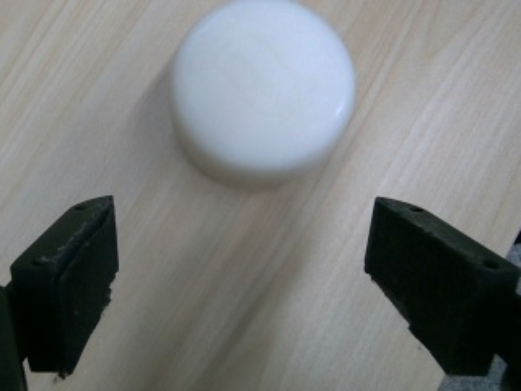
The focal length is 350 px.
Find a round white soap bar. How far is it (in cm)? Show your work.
Pixel: (262, 77)
Opposite edges: (171, 92), (354, 92)
Size in pixels = 354 − 171 = 183 px
True size ≈ 6.0 cm
Depth = focal length × true size ÷ size in pixels = 350 × 6.0 ÷ 183 = 11.5 cm
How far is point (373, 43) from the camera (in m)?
0.156
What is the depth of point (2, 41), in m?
0.155
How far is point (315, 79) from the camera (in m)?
0.115
